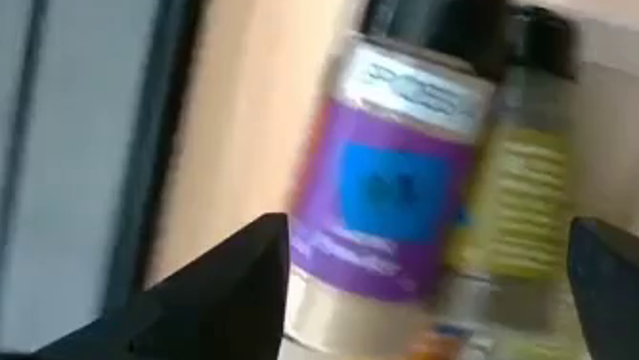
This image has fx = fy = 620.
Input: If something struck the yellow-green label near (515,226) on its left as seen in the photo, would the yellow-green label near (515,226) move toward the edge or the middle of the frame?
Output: The edge.
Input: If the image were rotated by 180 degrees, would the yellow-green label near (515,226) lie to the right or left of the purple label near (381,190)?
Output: Left.
